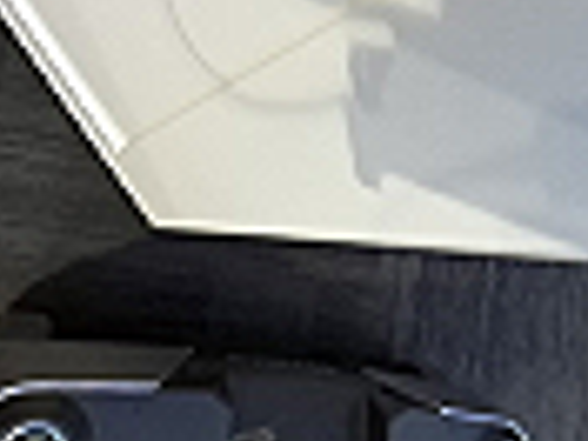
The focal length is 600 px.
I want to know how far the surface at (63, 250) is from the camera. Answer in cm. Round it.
approximately 80cm
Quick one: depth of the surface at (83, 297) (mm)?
approximately 808mm
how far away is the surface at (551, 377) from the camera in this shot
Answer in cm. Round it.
approximately 115cm
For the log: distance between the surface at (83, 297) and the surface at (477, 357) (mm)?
approximately 685mm
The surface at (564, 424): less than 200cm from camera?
yep
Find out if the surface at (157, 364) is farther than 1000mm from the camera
nope
